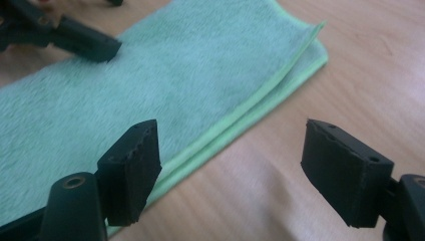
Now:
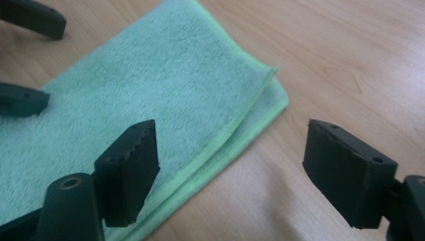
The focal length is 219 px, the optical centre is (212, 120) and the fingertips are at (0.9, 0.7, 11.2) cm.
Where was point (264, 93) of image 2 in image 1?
[308, 48]
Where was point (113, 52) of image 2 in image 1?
[175, 12]
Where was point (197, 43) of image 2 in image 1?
[248, 7]
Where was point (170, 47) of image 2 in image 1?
[224, 9]
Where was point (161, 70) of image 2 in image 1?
[216, 29]
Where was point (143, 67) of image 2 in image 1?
[200, 26]
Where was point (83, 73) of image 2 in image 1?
[147, 29]
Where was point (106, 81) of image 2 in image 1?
[167, 36]
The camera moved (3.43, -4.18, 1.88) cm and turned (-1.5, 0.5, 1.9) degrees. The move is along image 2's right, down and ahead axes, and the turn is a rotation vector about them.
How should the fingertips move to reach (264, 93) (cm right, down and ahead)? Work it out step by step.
Same point in image 1: (308, 48)
Lens distortion: small
With the camera's turn undone = (308, 48) rotated by (1.5, -0.5, -1.9) degrees = (304, 39)
Parallax in y = 39 - 93 = -54 px
Pixels from centre = 39 - 120 = -81 px
Depth = (focal length * move down - pixels from centre * move ahead) / parallax = (219 * (-4.18) - (-81) * 1.88) / (-54) = (-915.42 - (-152.28)) / (-54) = -763.14 / (-54) = 14.1 cm
Right of the camera = (x - centre x) * depth / focal length = (264 - 212) * 14.1 / 219 = 3.3 cm
Down from the camera = (y - centre y) * depth / focal length = (93 - 120) * 14.1 / 219 = -1.7 cm
From the fingertips = (right, down, depth) - fingertips = (3.3, -1.7, 14.1) - (0.9, 0.7, 11.2) = (2.4, -2.4, 2.9) cm
Between the fingers? no
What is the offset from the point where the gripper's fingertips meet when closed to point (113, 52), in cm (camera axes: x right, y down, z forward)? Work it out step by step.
Same point in image 1: (175, 12)
Lens distortion: small
With the camera's turn undone = (175, 12) rotated by (1.5, -0.5, -1.9) degrees = (169, 6)
Parallax in x = 169 - 113 = 56 px
Pixels from centre = 169 - 212 = -43 px
Depth = (focal length * move right - pixels from centre * move ahead) / parallax = (219 * 3.43 - (-43) * 1.88) / 56 = (751.17 - (-80.84)) / 56 = 832.01 / 56 = 14.9 cm
Right of the camera = (x - centre x) * depth / focal length = (113 - 212) * 14.9 / 219 = -6.7 cm
Down from the camera = (y - centre y) * depth / focal length = (52 - 120) * 14.9 / 219 = -4.6 cm
From the fingertips = (right, down, depth) - fingertips = (-6.7, -4.6, 14.9) - (0.9, 0.7, 11.2) = (-7.6, -5.3, 3.7) cm
Between the fingers? no
